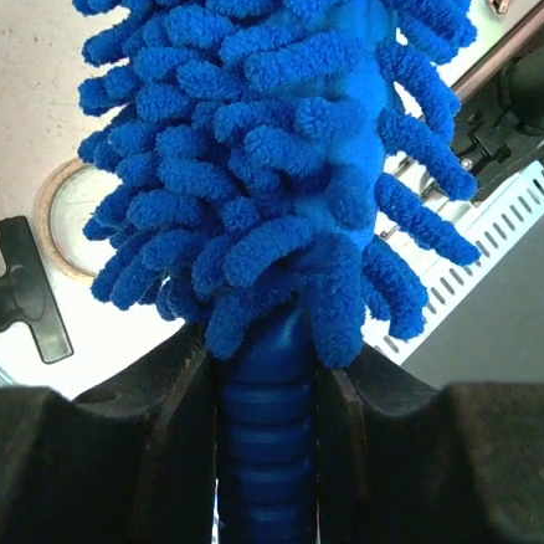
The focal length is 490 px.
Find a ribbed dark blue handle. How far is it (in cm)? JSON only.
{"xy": [266, 385], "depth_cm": 10.1}
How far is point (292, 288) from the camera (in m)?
0.099
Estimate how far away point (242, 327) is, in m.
0.099
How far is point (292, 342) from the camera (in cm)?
10.1
